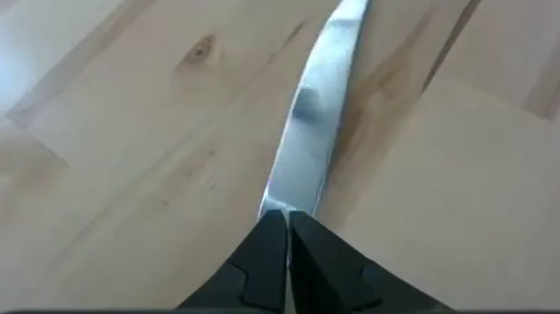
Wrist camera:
Compute the depth of the table knife @ 315,116 in camera coordinates.
(1) 15 cm (2) 31 cm (3) 3 cm (4) 7 cm
Answer:
1
Compute the depth of the spot at pixel 534,183 in camera coordinates.
(1) 14 cm (2) 30 cm (3) 66 cm
Answer:
1
Compute the depth of the spot at pixel 320,27 in camera coordinates.
(1) 27 cm (2) 17 cm
Answer:
2
Compute the depth of the spot at pixel 264,231 in camera coordinates.
(1) 9 cm (2) 5 cm
Answer:
1
Compute the depth of the spot at pixel 372,192 in camera coordinates.
(1) 7 cm (2) 14 cm
Answer:
2
Compute the depth of the spot at pixel 207,241 in camera coordinates.
(1) 13 cm (2) 8 cm (3) 3 cm (4) 5 cm
Answer:
1
